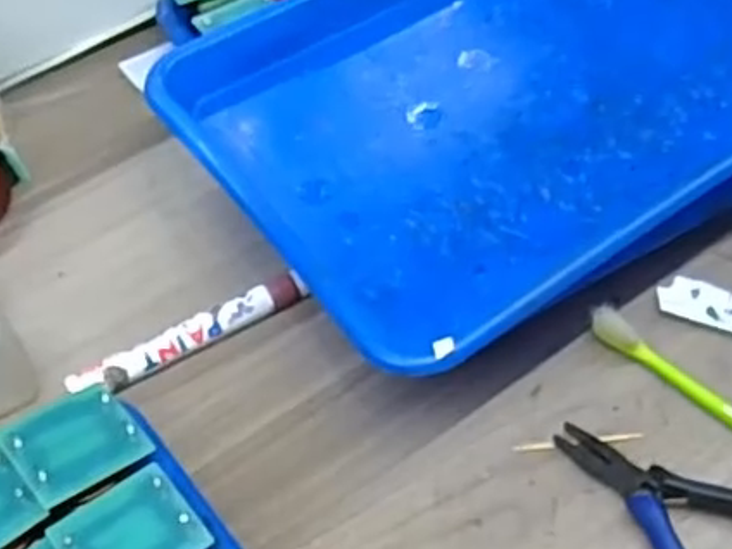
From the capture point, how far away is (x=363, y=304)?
1.508ft

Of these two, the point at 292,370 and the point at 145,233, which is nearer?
the point at 292,370

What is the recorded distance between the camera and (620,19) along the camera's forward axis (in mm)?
585

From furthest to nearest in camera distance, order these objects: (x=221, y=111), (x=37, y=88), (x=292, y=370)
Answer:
(x=37, y=88) → (x=221, y=111) → (x=292, y=370)

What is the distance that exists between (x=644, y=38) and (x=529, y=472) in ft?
0.900

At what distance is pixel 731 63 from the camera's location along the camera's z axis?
548 mm

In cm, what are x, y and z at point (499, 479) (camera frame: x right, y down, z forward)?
(5.9, 9.0, 43.8)

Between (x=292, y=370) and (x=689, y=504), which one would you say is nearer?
(x=689, y=504)

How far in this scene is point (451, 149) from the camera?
1.728 ft

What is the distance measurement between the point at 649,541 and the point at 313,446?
153mm

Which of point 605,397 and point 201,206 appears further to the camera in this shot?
point 201,206

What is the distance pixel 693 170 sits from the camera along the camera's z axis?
0.493 meters

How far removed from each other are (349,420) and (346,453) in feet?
0.059

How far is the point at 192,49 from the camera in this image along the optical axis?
1.794 ft

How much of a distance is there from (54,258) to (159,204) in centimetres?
6.2

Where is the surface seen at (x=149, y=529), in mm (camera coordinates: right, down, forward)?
(-82, 97, 388)

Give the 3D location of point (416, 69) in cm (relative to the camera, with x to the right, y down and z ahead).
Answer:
(2.9, -11.7, 57.6)

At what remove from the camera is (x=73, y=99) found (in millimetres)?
619

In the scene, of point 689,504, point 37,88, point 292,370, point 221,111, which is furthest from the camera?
point 37,88

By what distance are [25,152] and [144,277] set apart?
0.122 m

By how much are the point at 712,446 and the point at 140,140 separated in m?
0.359

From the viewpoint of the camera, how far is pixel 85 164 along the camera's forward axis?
586 mm

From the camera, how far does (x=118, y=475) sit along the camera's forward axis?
40.4cm
